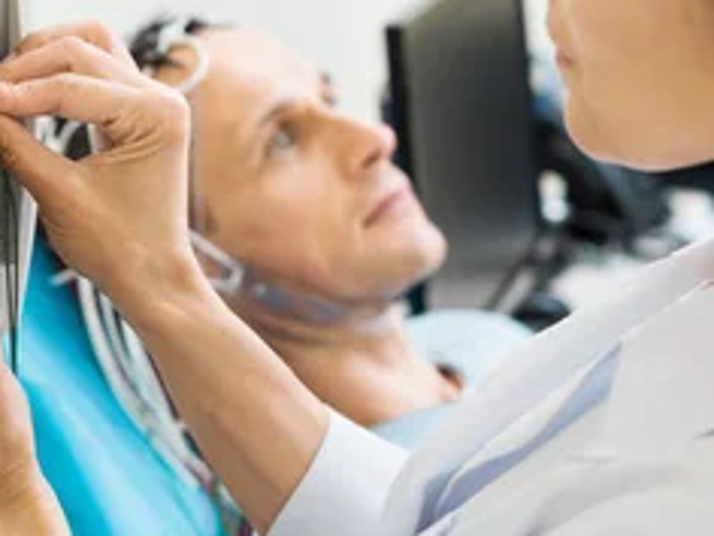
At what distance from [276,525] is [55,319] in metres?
0.53

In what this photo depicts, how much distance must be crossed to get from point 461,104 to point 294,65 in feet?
1.35

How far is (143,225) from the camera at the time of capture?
1.33 metres

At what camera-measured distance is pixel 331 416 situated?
4.74ft

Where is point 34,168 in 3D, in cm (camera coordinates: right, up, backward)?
(-21, 6, -127)

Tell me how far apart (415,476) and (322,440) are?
247mm

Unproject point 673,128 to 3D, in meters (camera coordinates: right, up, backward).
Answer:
(0.16, 0.07, -0.99)

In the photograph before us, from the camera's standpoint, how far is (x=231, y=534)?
1.90 m

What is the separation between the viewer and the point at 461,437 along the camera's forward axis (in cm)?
118

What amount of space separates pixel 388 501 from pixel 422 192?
44.3 inches

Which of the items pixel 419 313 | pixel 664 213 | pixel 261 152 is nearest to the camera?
pixel 261 152

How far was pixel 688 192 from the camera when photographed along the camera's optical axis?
3.34 meters

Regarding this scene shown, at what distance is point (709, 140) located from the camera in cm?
99

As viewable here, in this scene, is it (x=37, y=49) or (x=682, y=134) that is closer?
(x=682, y=134)

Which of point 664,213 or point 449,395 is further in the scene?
point 664,213

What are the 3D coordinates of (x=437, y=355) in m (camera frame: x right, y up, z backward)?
(0.10, -0.11, -2.42)

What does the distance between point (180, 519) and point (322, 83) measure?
23.2 inches

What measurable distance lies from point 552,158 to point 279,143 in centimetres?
109

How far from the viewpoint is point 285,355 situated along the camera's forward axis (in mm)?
2202

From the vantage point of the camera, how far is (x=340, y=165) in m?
2.17

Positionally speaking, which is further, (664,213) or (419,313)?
(664,213)

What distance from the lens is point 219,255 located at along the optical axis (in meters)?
2.09

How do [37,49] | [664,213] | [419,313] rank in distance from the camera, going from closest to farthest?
[37,49]
[419,313]
[664,213]
